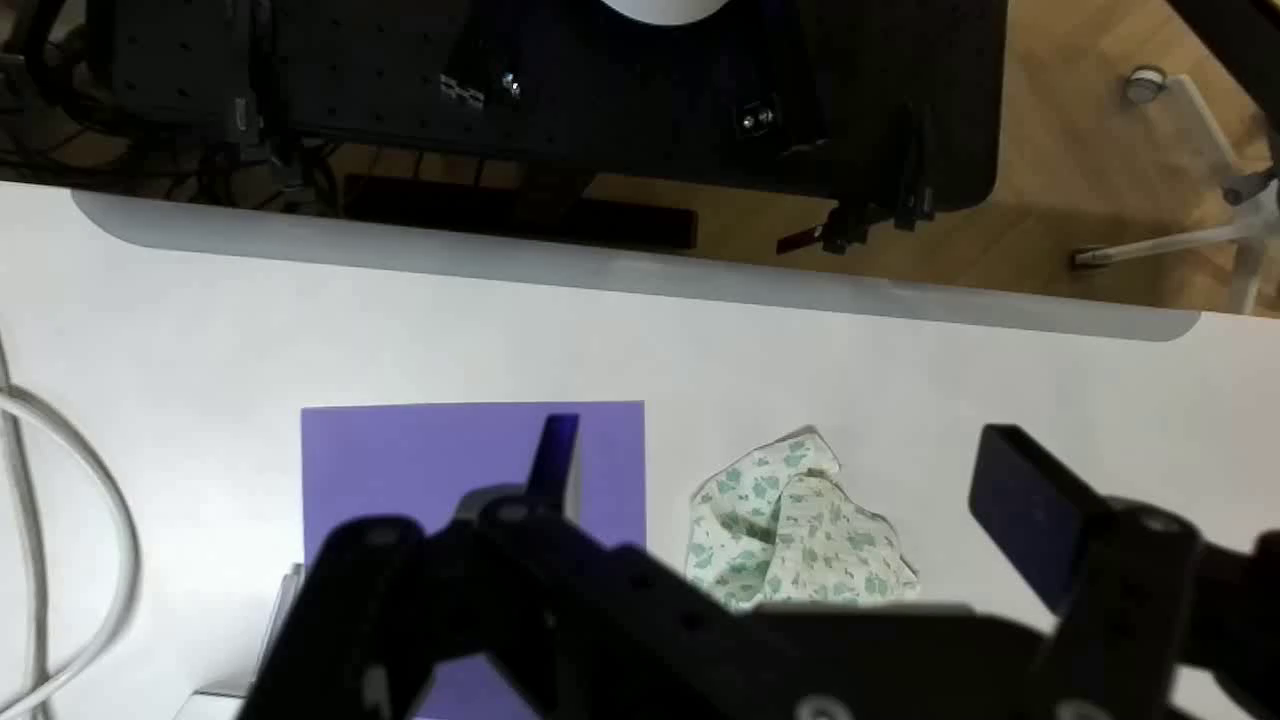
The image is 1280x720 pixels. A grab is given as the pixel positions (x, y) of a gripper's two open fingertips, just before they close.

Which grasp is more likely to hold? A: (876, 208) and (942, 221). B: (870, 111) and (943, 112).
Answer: A

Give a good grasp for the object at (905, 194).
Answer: [[888, 164], [938, 172]]

